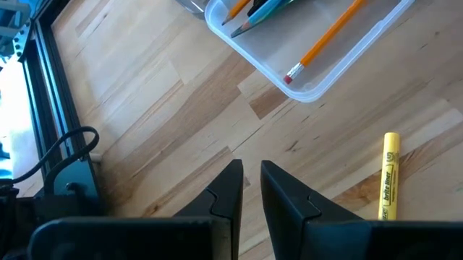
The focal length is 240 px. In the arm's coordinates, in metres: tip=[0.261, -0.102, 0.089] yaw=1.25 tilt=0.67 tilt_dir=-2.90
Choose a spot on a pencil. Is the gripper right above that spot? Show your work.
Pencil: at (340, 24)
Where the gripper would land: (290, 175)
Offset right in the image: about 0.048 m
Offset up in the image: about 0.121 m
Image right, in the arm's axes = (cos(yaw), sin(yaw)) = (cos(1.25), sin(1.25)) = (0.315, 0.949)
Image up, in the arm's axes = (-sin(yaw), cos(yaw)) = (-0.949, 0.315)
Move = offset right * image right + offset up * image up = 0.048 * (0.315, 0.949) + 0.121 * (-0.949, 0.315) = (-0.100, 0.084) m
Target = tip + move = (0.261, -0.102) + (-0.100, 0.084) = (0.161, -0.018) m
Length of the move = sqrt((-0.100)^2 + 0.084^2) = 0.131 m
Lined up (within 0.02 m)? 0.131 >= 0.02, so no
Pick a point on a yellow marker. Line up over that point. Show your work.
Yellow marker: at (389, 172)
Where the gripper would land: (290, 175)
Offset right in the image: about 0.068 m
Offset up in the image: about 0.002 m
Image right, in the arm's axes = (cos(yaw), sin(yaw)) = (cos(1.25), sin(1.25)) = (0.315, 0.949)
Image up, in the arm's axes = (-sin(yaw), cos(yaw)) = (-0.949, 0.315)
Move = offset right * image right + offset up * image up = 0.068 * (0.315, 0.949) + 0.002 * (-0.949, 0.315) = (0.020, 0.065) m
Target = tip + move = (0.261, -0.102) + (0.020, 0.065) = (0.281, -0.037) m
Length of the move = sqrt(0.020^2 + 0.065^2) = 0.068 m
Lined up to begin with (within 0.02 m)? 0.068 >= 0.02, so no
